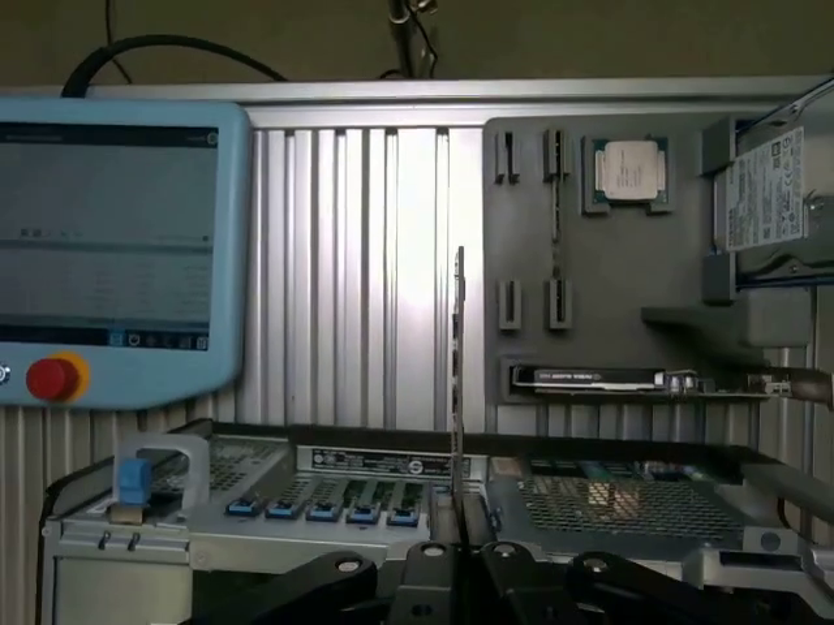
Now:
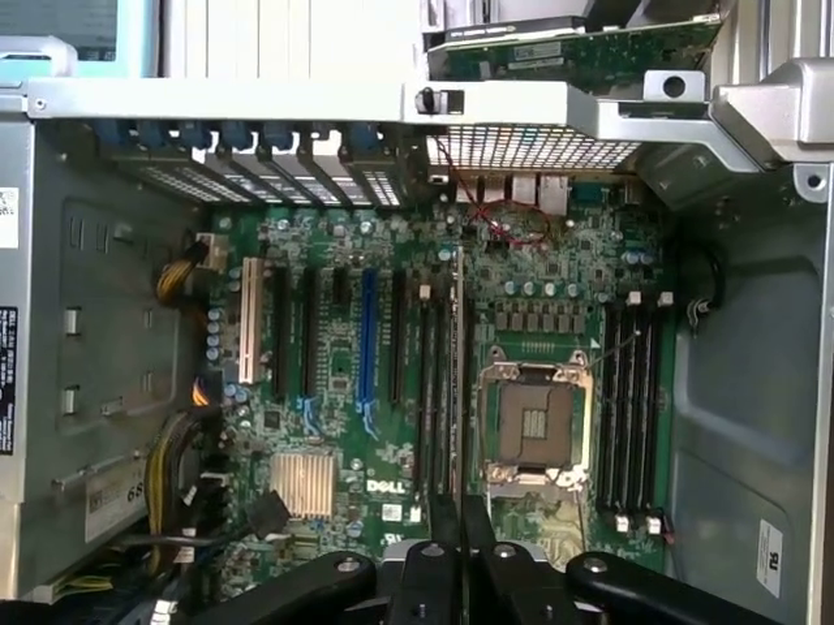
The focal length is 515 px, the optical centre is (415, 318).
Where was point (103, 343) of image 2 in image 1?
out of view
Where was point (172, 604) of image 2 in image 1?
out of view
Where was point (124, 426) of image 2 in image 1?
out of view
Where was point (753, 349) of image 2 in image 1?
out of view
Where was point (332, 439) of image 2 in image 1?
out of view
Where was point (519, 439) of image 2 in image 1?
out of view
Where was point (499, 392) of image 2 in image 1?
out of view
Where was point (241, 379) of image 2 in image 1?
out of view
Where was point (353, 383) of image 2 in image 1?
out of view
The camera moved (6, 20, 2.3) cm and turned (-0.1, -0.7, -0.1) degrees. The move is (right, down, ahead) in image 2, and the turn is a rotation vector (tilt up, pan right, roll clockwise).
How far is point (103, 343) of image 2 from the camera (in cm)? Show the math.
In image 1: out of view, so can't triangulate
Estimated depth ≈ 26.7 cm
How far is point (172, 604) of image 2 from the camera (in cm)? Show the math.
In image 1: out of view, so can't triangulate
Estimated depth ≈ 31.3 cm
